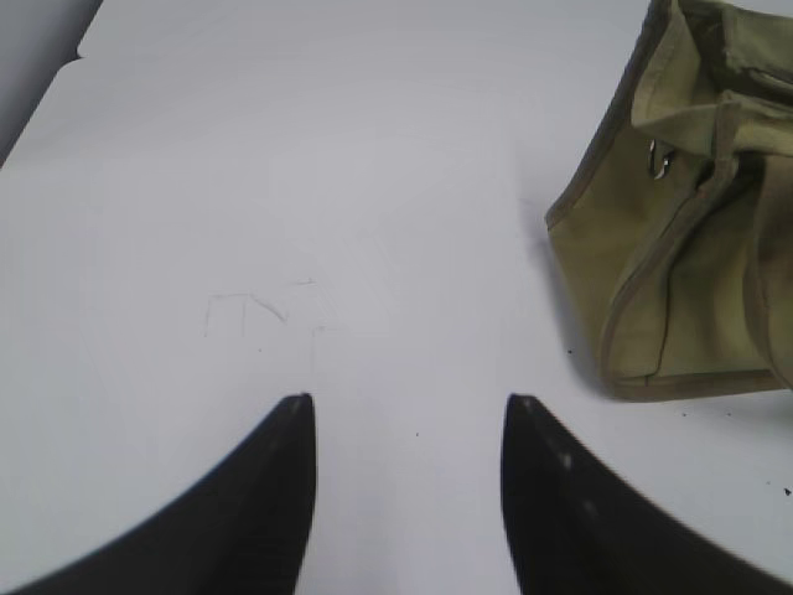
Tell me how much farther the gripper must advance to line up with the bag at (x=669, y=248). Something like 20.4 centimeters.
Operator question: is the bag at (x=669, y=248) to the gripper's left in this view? No.
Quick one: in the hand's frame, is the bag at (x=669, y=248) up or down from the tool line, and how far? Move 2.4 centimeters down.
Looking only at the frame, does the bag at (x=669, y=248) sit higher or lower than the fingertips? In the frame, the bag at (x=669, y=248) appears higher than the fingertips.
